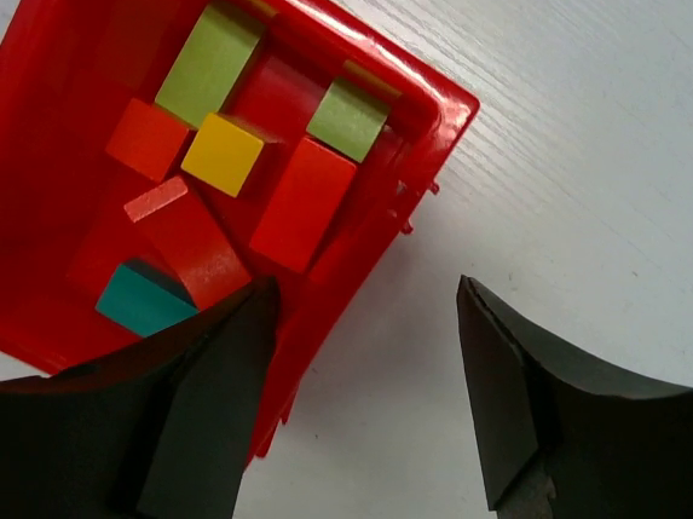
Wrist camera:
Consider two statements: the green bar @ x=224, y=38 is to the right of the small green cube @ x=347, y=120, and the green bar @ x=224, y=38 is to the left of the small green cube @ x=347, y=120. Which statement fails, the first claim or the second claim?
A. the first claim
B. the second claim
A

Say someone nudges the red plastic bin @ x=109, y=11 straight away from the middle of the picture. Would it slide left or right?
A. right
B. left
B

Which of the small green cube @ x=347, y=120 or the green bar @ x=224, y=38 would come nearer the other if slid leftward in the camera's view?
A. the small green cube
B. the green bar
A

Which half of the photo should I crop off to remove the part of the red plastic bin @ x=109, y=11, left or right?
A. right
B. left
B

